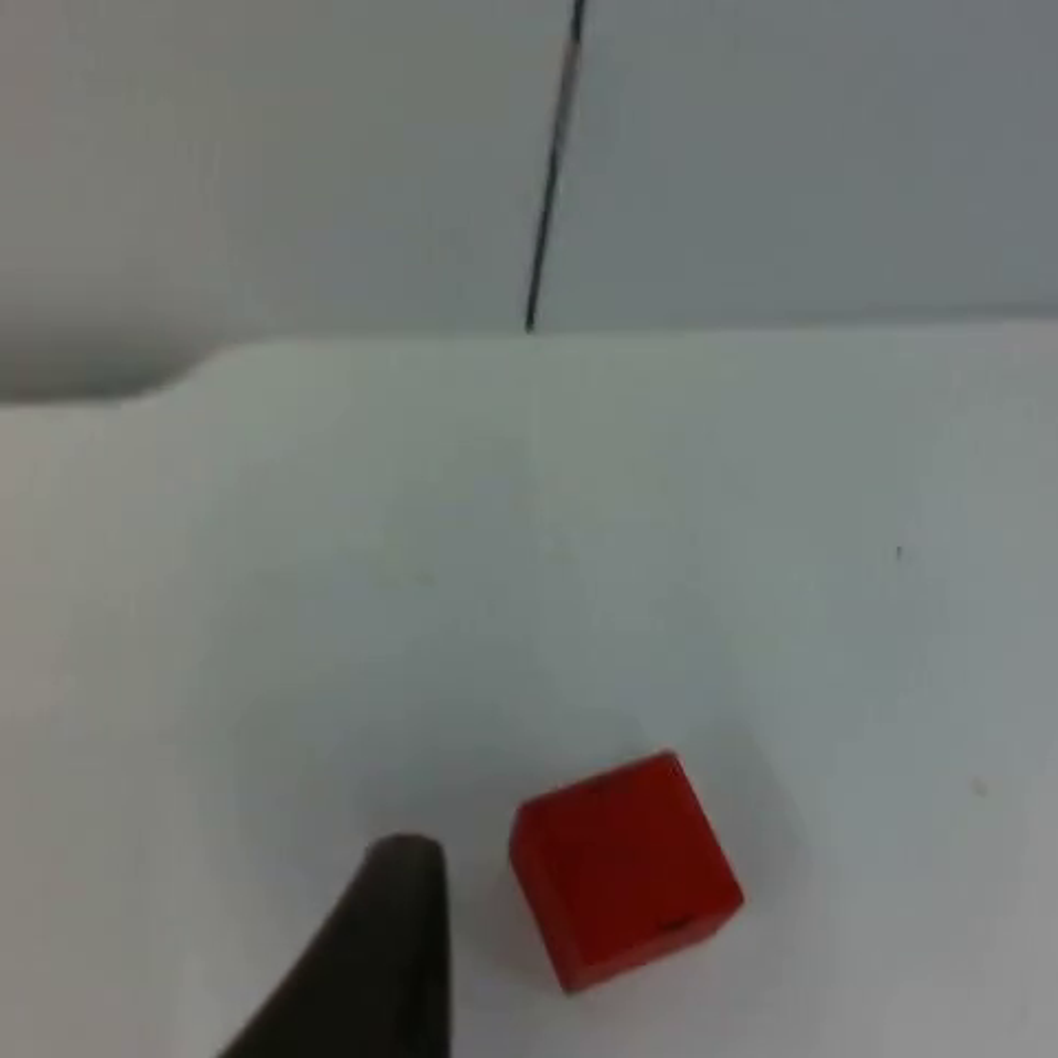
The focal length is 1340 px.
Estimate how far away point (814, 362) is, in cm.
55.0
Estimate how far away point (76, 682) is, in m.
0.45
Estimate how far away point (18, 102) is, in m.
0.42
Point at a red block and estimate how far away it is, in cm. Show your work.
Position in the image: (624, 867)
Endpoints: (586, 781), (659, 958)
Span in pixels = √((659 − 586)² + (958 − 781)²) = 191 px
True span ≈ 5.5 cm
Distance = focal length × true span / span in pixels = 1340 × 5.5 / 191 = 38.6 cm
